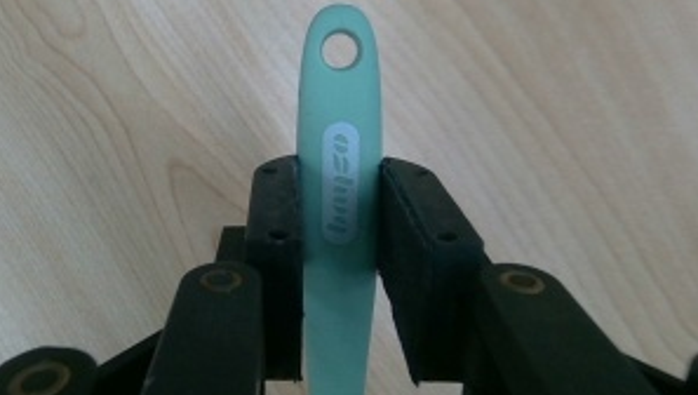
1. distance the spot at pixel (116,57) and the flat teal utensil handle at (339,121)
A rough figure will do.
11 centimetres.
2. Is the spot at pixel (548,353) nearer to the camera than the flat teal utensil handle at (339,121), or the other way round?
The spot at pixel (548,353).
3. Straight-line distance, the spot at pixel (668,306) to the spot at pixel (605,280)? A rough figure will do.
3 centimetres.
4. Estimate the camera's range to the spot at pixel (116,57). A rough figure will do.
16 centimetres.
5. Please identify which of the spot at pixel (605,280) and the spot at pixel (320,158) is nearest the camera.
The spot at pixel (320,158).
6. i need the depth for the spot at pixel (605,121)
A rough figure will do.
20 centimetres.
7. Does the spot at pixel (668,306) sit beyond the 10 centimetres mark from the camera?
Yes.
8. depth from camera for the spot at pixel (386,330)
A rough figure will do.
19 centimetres.
